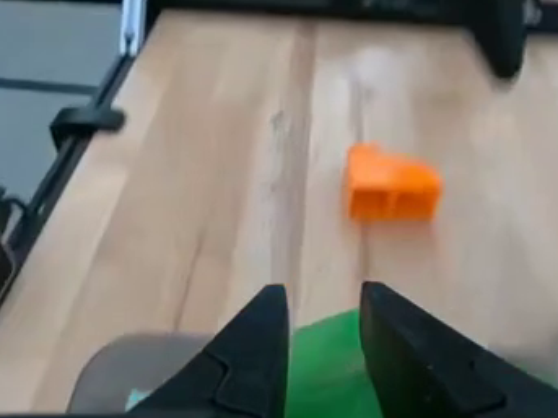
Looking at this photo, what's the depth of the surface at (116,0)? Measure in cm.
Somewhere near 62.5 cm.

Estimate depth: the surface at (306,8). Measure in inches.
Around 24.4 in.

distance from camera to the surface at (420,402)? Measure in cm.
It's about 7.1 cm away.

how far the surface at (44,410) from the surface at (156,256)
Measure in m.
Somewhere around 0.118 m.

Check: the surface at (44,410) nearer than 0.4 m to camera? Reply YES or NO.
YES.

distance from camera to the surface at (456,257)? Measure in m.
About 0.369 m from the camera.

